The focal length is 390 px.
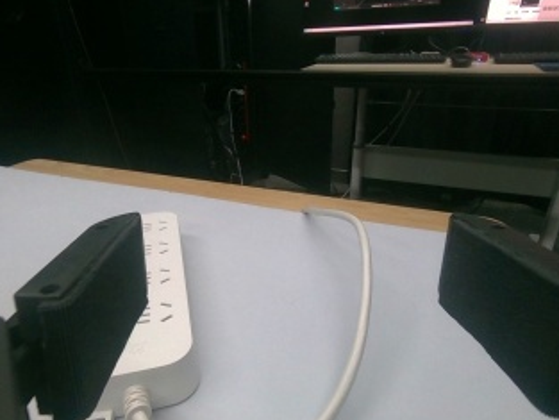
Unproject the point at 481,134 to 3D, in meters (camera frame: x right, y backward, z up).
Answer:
(0.954, -1.914, 0.357)

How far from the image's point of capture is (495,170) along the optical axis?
166.2 cm

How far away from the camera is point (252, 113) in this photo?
2304 mm

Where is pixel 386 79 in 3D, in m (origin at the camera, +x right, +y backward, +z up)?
(0.285, -1.064, 0.350)

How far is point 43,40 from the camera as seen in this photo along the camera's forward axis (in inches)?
49.23

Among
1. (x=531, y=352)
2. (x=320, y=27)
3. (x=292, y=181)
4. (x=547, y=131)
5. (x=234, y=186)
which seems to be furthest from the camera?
(x=292, y=181)

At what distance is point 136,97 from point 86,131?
0.814ft

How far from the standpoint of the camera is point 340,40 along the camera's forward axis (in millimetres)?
1701

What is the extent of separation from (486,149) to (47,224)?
1982 millimetres

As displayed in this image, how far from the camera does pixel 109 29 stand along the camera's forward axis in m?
1.412

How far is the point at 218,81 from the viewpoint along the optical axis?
1.219 meters

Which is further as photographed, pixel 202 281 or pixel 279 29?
pixel 279 29

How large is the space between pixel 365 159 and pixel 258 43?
900 mm

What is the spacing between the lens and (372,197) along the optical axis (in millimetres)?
2149

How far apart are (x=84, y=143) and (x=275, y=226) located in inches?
52.89

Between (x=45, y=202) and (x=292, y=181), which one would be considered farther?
(x=292, y=181)

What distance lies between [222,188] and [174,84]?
1205mm

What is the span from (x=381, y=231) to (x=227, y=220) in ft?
0.545

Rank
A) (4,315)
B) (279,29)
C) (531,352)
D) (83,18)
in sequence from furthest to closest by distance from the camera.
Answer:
1. (279,29)
2. (83,18)
3. (4,315)
4. (531,352)

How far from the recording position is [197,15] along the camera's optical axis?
184.8 cm

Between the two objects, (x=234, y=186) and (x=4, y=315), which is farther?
(x=234, y=186)

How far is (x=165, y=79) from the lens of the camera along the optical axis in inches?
50.92

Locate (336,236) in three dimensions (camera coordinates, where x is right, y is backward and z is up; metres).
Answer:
(0.058, -0.405, -0.027)
